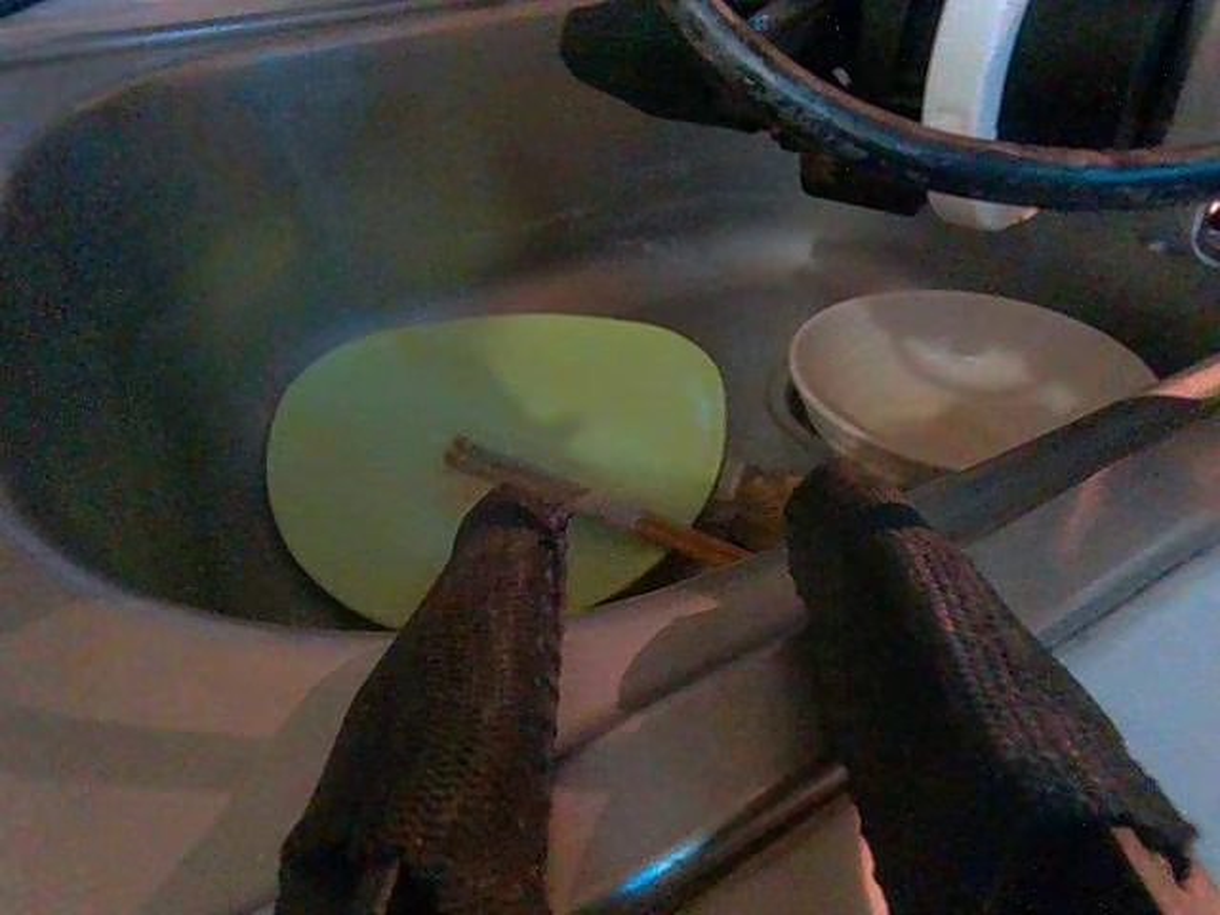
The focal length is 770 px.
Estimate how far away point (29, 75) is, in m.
0.294
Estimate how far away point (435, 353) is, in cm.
41.3
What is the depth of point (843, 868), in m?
0.083
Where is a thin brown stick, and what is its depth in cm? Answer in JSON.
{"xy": [589, 504], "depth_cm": 34.7}
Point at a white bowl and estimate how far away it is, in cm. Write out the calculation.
Pixel: (952, 372)
Edges: (799, 394), (1138, 357)
Span in the image = √((1138 − 799)² + (394 − 357)²) = 341 px
Actual span ≈ 16.3 cm
Distance = focal length × actual span / span in the image = 770 × 16.3 / 341 = 36.8 cm
